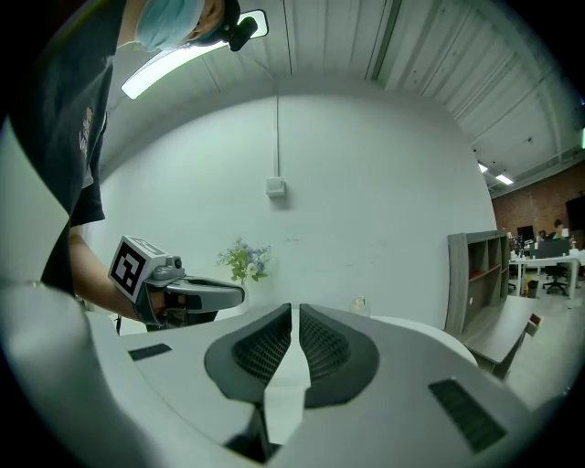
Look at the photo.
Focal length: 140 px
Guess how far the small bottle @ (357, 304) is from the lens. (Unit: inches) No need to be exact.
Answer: 16
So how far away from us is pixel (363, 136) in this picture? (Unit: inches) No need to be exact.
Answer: 28
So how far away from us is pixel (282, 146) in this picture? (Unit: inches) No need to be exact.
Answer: 30
